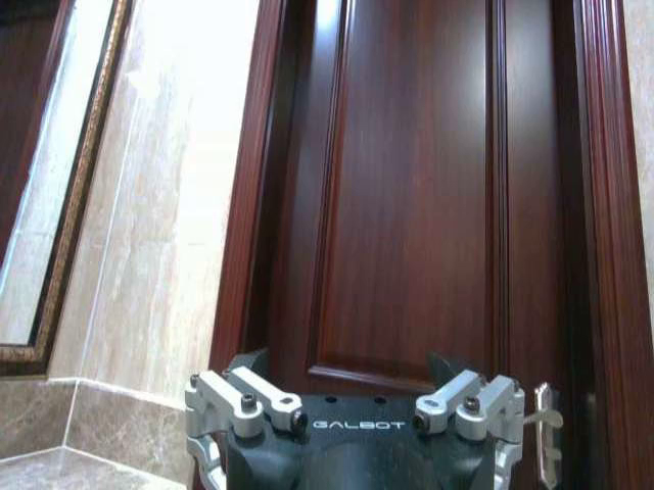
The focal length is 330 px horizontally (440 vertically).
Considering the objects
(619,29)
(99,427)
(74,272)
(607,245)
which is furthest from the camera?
(74,272)

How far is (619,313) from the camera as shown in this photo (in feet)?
1.869

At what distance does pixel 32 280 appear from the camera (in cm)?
97.3

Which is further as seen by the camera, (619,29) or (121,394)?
(121,394)

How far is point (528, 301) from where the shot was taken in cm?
71.3

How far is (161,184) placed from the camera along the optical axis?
92.3 centimetres

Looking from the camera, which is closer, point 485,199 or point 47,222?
point 485,199

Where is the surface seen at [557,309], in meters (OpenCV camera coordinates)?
(0.470, 0.098, 0.694)

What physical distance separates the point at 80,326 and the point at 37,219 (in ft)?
1.271

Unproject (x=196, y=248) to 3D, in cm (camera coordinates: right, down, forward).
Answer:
(-34.8, 0.1, 84.9)

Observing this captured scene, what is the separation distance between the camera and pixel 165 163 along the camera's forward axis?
0.936 m

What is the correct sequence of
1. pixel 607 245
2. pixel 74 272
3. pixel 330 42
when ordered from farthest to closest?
pixel 330 42 → pixel 74 272 → pixel 607 245

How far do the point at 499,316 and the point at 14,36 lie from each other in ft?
6.156

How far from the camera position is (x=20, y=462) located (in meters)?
0.691

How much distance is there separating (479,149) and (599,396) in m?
0.453

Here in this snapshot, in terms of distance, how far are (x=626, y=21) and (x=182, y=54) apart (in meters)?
1.119

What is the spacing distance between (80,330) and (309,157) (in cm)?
68.9

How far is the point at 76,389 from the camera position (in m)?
0.822

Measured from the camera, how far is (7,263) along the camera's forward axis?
1020 millimetres

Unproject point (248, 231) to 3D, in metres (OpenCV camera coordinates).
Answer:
(-0.201, -0.030, 0.794)

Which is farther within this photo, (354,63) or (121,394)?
(354,63)

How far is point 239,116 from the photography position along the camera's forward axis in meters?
0.908

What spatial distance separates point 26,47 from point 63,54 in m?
0.204
